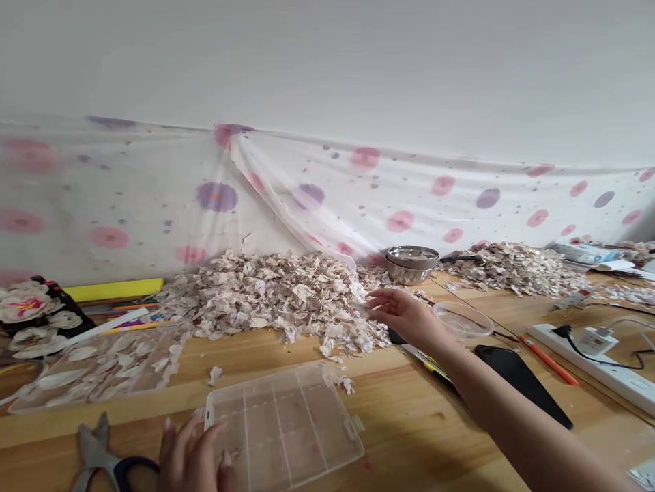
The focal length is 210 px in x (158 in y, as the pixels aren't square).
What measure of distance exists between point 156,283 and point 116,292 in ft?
0.264

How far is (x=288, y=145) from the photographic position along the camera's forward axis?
49.4cm

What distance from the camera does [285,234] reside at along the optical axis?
61.7 cm

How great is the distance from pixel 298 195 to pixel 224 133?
8.74 inches

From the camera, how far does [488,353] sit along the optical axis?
3.721 ft

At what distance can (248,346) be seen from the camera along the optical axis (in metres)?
0.420

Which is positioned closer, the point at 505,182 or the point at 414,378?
the point at 414,378

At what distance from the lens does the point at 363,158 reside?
1.799 feet

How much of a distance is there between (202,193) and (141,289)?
1.185ft

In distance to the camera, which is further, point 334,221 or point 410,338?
point 334,221

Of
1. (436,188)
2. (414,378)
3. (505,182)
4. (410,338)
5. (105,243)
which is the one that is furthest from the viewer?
(505,182)

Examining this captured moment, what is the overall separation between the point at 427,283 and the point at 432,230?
9.84 inches

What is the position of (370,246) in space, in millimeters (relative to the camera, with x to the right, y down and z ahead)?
(143, 0, 713)

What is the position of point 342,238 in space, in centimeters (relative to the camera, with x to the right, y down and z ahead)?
(4.7, -3.2, 66.4)

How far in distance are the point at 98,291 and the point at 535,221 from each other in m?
1.466

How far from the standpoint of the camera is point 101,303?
1.556 feet

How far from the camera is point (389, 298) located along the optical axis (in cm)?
33.5

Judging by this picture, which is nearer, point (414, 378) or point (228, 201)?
point (414, 378)

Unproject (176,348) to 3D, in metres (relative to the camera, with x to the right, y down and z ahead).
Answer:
(-0.287, 0.257, 0.394)

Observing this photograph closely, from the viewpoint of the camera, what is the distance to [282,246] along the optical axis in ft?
2.103

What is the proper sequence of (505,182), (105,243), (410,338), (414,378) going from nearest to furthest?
1. (410,338)
2. (414,378)
3. (105,243)
4. (505,182)

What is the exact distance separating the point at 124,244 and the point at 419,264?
79.6 cm

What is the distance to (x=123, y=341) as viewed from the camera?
409 mm
